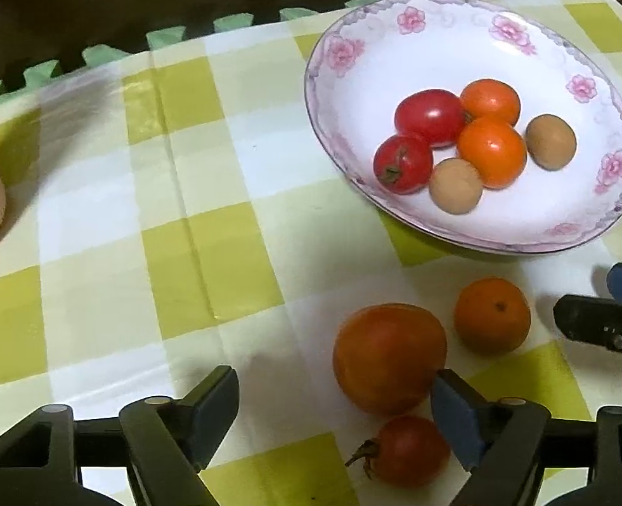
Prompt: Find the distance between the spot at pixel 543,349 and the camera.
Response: 19.5 cm

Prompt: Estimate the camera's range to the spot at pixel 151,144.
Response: 24.3 cm

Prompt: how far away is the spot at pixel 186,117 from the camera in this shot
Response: 25.2 cm

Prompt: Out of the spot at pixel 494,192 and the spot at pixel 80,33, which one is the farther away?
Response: the spot at pixel 80,33

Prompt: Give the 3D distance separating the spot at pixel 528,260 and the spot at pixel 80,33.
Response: 30.7 cm

